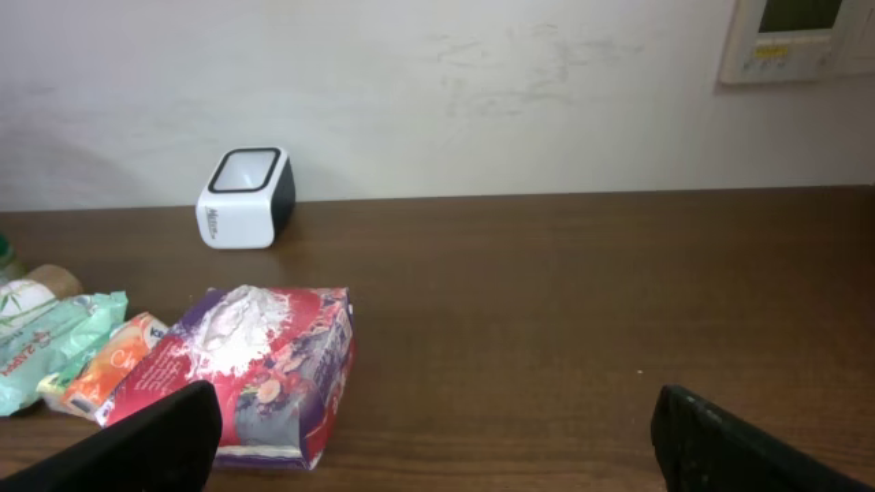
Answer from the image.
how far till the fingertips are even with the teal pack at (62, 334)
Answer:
about 0.205 m
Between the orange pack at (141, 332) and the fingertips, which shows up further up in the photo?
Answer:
the orange pack at (141, 332)
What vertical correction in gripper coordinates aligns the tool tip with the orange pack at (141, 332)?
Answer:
down: 0.117 m
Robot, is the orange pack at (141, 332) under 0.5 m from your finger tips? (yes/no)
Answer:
yes
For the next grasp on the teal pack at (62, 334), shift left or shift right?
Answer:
left
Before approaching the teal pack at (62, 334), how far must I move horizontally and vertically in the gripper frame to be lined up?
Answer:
left: 0.287 m, then down: 0.132 m
